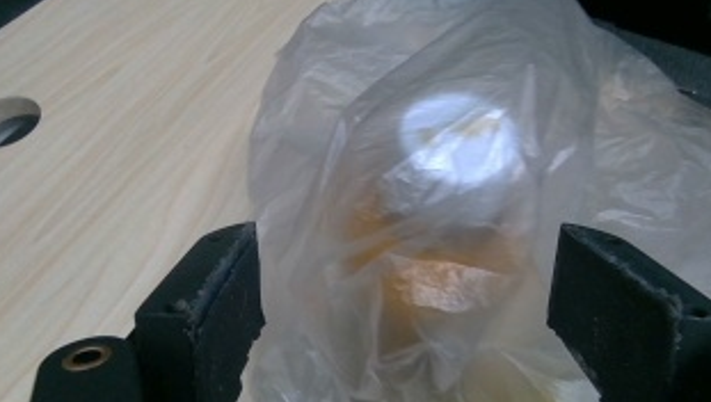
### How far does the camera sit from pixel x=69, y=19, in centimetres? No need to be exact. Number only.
42

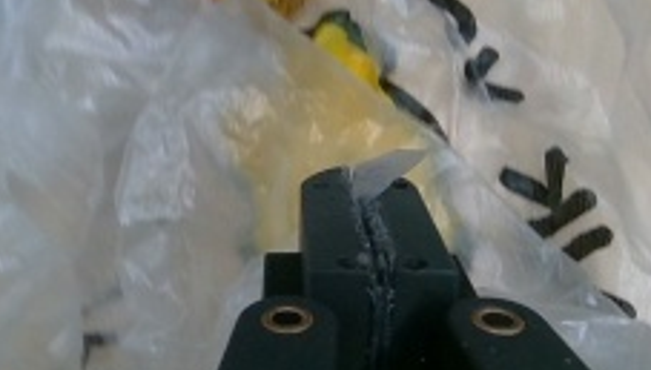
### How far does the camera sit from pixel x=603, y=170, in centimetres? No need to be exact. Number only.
18

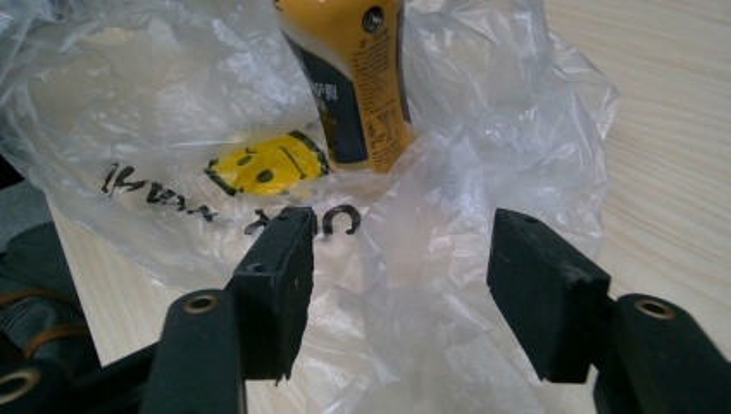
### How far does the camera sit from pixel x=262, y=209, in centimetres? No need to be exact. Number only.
25

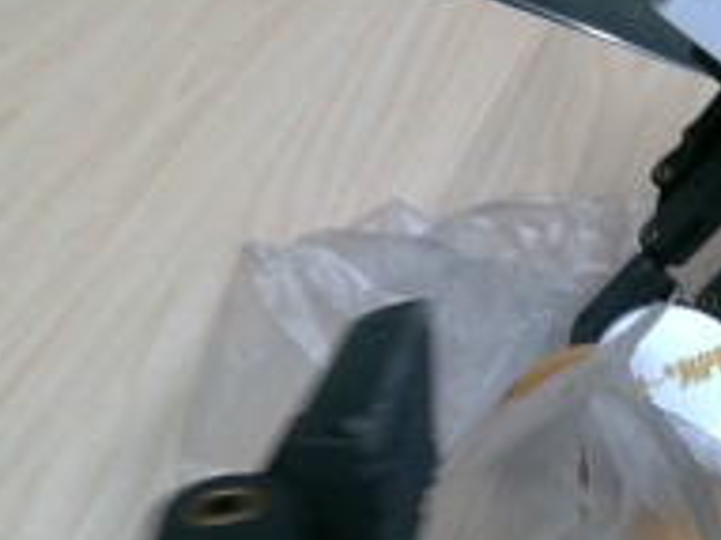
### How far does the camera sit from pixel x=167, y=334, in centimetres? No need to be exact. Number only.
33

